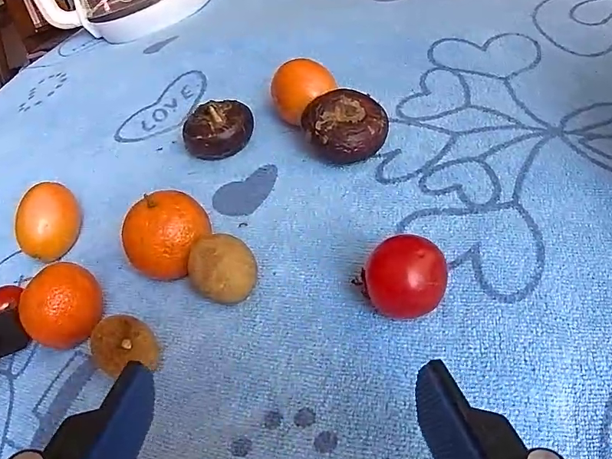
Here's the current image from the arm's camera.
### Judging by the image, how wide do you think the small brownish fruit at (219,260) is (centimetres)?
2.7 cm.

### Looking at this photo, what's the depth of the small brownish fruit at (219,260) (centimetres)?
17.7 cm.

